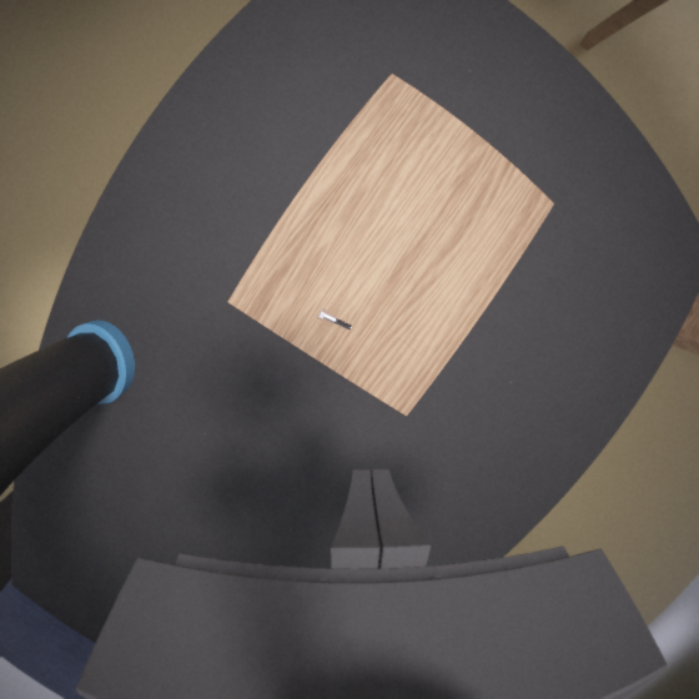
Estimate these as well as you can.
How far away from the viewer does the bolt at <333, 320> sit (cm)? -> 33.5
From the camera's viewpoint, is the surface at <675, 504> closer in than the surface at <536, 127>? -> no
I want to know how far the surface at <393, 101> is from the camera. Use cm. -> 29.1
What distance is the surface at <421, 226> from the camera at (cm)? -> 32.4
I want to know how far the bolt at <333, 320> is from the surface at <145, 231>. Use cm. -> 21.2
